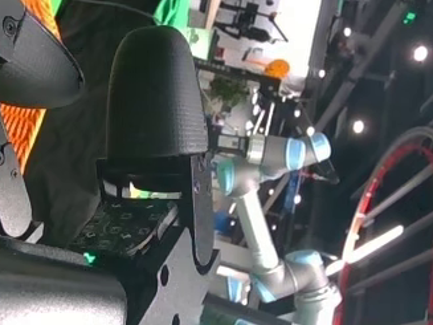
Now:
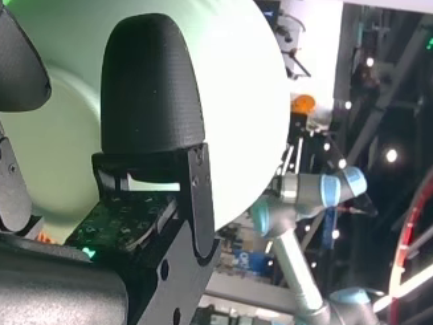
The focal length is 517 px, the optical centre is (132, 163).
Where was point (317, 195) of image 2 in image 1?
[282, 157]
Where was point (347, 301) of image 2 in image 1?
[301, 262]
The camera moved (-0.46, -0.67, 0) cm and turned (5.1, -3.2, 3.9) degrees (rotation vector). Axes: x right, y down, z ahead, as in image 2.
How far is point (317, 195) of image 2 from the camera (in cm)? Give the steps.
Same point in image 1: (282, 157)
Lens distortion: small
Without the rotation = (282, 157) rotated by (-5.1, 3.2, -3.9) degrees = (315, 192)
Disparity in y = 192 − 195 = -3 px, too small to triangulate
Depth ≈ 138.7 cm
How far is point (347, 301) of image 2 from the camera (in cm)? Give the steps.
Same point in image 1: (301, 262)
Lens distortion: small
Without the rotation = (301, 262) rotated by (-5.1, 3.2, -3.9) degrees = (346, 300)
Disparity in x = 346 − 347 = -1 px, too small to triangulate
Depth ≈ 165.6 cm
